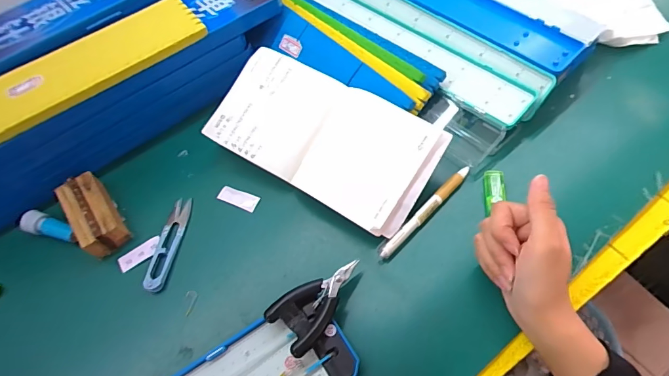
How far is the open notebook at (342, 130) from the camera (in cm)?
42.9
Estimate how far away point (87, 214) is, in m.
0.403
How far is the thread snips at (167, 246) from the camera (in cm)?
41.0
